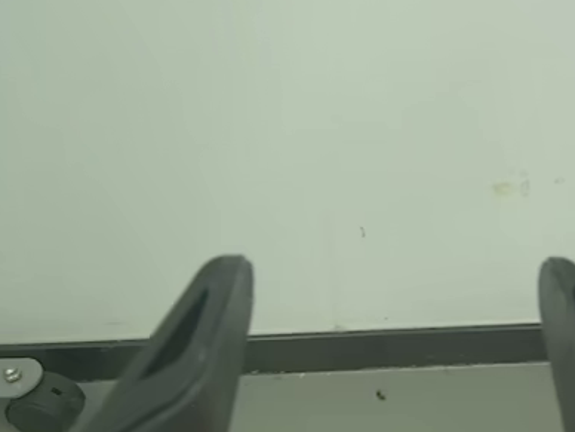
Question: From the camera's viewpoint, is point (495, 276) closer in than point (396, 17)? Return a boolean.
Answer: False

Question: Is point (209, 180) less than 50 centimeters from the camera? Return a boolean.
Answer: False

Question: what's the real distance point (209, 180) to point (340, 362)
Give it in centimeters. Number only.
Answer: 23.2

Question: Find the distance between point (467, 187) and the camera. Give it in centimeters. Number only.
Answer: 59.5

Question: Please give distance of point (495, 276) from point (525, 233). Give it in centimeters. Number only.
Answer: 5.3

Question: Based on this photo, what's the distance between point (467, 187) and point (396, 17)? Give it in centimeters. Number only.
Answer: 15.9

